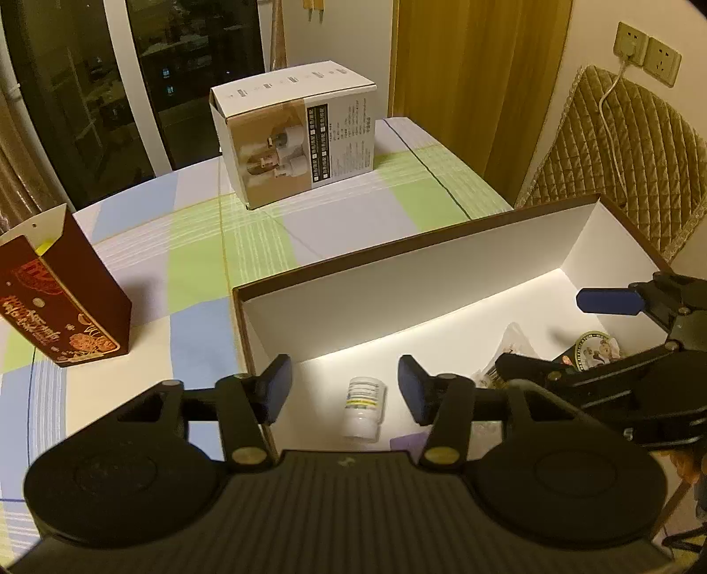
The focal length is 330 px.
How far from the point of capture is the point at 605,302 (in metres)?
0.180

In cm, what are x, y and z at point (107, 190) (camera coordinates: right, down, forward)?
(-128.6, -49.5, 137.8)

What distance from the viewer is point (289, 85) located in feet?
1.121

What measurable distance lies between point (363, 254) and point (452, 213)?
23.8 cm

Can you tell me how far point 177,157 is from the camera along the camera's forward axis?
4.818ft

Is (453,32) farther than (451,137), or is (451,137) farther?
(451,137)

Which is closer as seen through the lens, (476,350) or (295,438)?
(295,438)

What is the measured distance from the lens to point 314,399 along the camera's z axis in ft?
0.842

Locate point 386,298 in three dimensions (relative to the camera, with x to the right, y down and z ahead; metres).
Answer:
(0.030, 0.012, 0.242)

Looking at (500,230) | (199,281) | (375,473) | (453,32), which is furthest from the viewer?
(453,32)

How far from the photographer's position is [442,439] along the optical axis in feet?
0.214

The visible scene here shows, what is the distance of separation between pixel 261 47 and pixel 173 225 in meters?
1.236

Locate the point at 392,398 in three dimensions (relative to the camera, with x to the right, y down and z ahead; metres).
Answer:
(0.038, 0.095, 0.257)

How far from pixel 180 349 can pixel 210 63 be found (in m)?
1.518

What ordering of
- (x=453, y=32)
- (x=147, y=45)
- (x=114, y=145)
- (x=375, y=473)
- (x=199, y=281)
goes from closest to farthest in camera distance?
(x=375, y=473)
(x=199, y=281)
(x=453, y=32)
(x=147, y=45)
(x=114, y=145)

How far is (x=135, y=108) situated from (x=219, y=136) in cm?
120.6

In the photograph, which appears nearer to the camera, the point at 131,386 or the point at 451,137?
the point at 131,386

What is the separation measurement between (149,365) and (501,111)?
0.825 m

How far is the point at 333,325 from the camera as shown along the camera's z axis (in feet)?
0.810

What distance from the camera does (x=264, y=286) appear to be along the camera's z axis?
0.618ft

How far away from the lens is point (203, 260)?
1.150ft

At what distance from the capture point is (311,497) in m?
0.049

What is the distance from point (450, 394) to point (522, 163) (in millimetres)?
956
